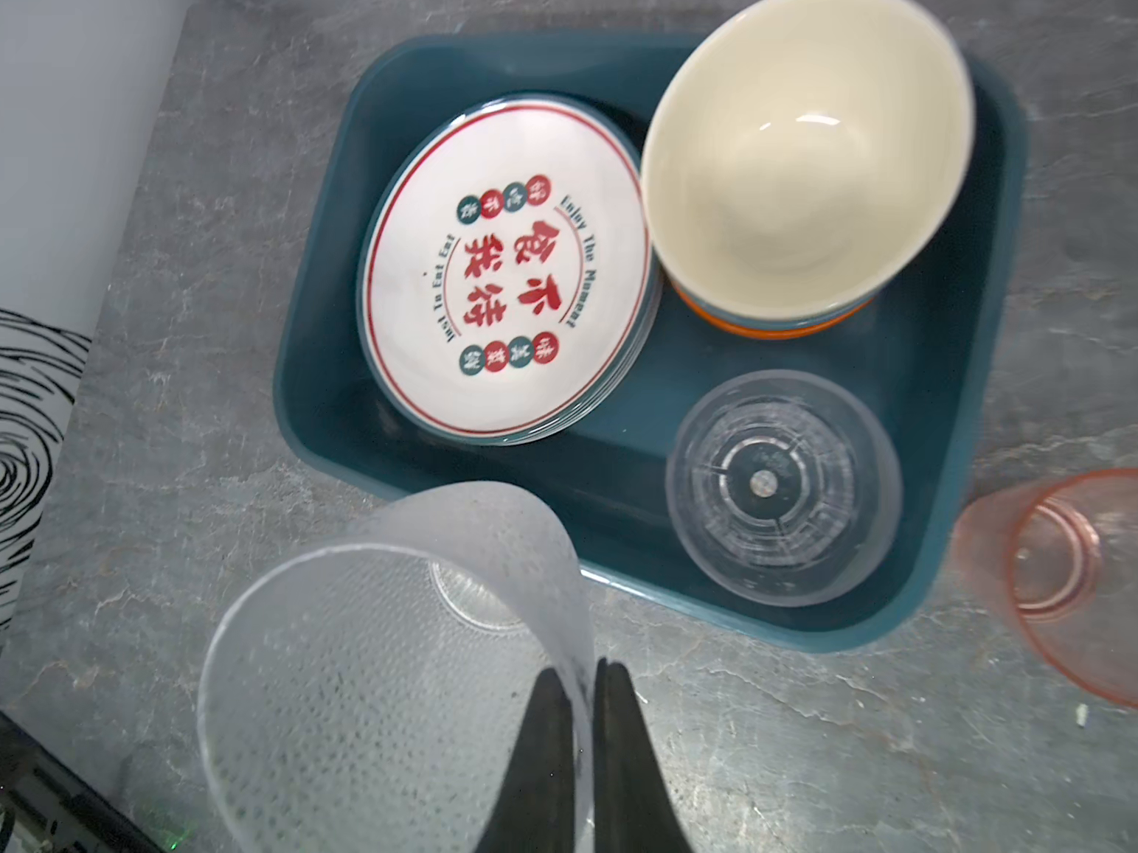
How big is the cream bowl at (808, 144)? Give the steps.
Actual size ≈ 11.4 cm
Edge pixels: (690, 56), (921, 248)
Apparent size = √((921 − 690)² + (248 − 56)²) = 300 px
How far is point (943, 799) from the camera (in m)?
0.236
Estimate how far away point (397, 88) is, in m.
0.310
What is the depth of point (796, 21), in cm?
18.9
